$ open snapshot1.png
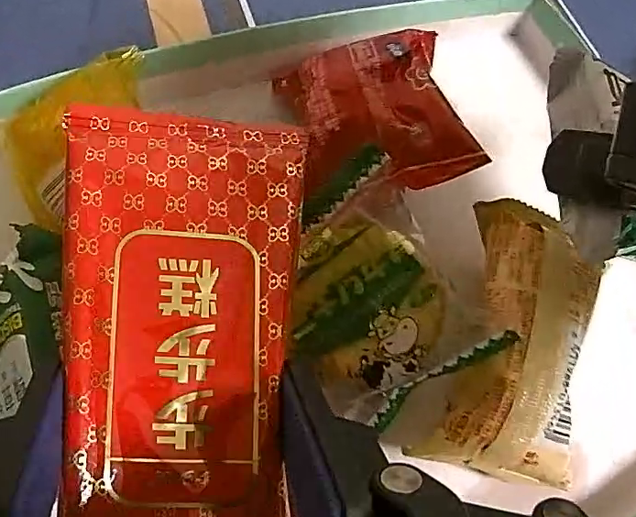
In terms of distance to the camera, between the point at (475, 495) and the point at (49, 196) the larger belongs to the point at (475, 495).
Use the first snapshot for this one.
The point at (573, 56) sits 0.148 m from the camera.
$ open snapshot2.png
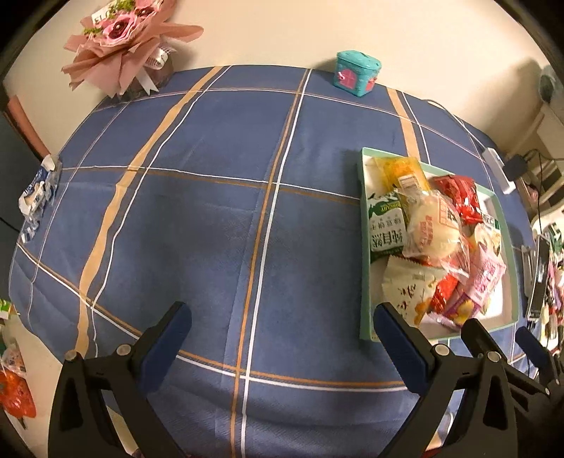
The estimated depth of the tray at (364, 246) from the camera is 0.214 m.
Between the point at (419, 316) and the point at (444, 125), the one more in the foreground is the point at (419, 316).
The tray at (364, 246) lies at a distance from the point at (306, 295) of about 0.079 m.
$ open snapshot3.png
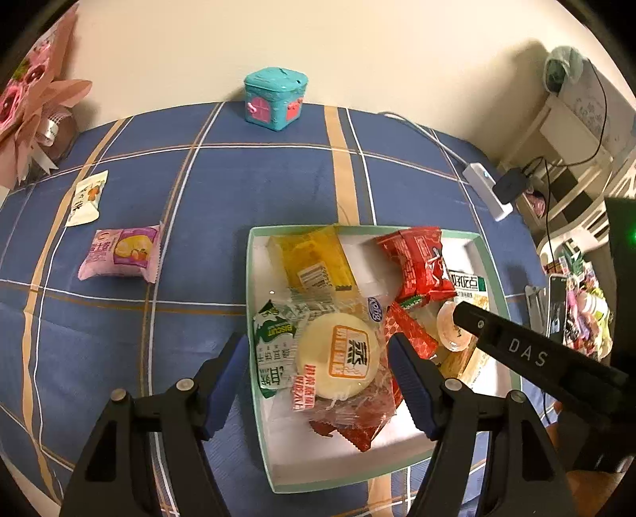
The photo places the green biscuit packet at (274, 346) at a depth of 0.168 m.
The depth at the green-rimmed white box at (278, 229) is 0.219 m.
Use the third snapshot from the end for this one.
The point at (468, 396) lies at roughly 0.169 m from the camera.
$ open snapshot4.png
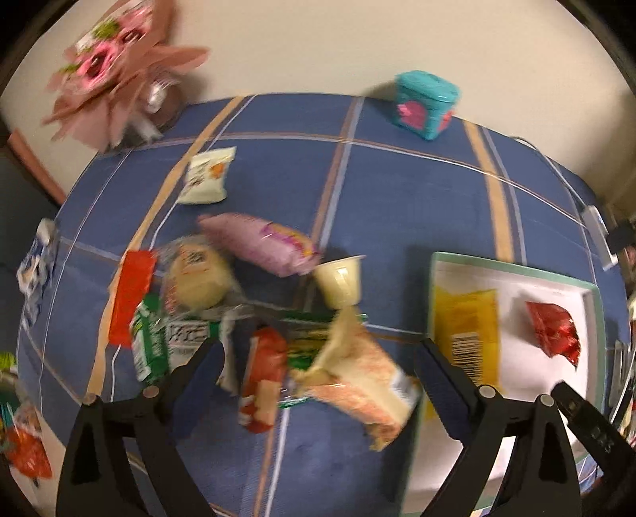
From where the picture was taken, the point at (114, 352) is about 0.190 m away.
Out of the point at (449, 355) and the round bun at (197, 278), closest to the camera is the point at (449, 355).
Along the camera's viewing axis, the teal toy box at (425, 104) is 0.235 m out.
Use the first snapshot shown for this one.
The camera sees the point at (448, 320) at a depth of 0.168 m.
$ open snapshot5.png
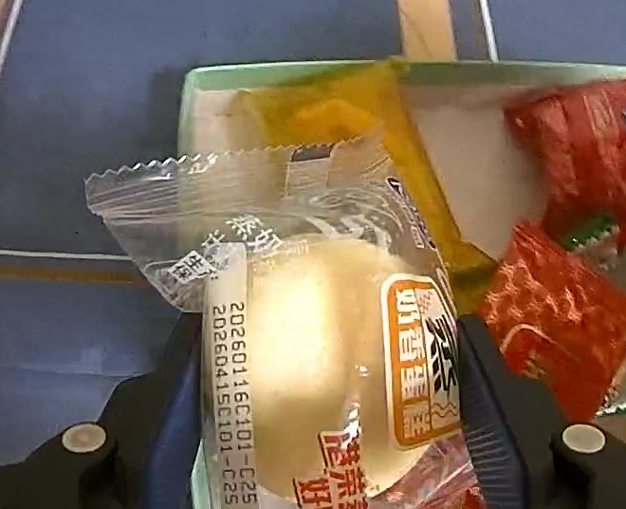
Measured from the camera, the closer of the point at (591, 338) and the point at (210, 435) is the point at (210, 435).
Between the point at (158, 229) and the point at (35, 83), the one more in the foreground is the point at (158, 229).
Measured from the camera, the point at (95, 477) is 0.074 m away.
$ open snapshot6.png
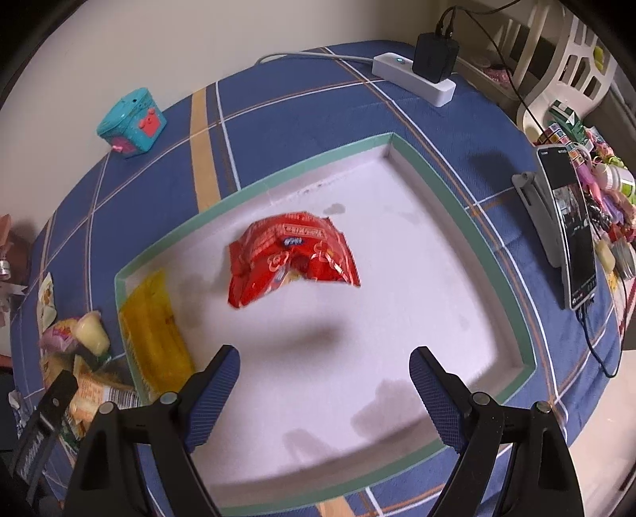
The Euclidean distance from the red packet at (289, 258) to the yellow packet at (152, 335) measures 0.110 m.
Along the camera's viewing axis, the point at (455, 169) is 0.198 m out.
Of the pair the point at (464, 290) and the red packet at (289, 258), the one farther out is the point at (464, 290).
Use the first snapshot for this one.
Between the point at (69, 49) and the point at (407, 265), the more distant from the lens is the point at (69, 49).
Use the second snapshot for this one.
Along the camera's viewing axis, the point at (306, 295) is 0.206 m out.
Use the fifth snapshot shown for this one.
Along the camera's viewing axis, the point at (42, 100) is 0.226 m out.
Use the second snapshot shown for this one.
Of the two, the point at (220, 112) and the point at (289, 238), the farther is the point at (220, 112).
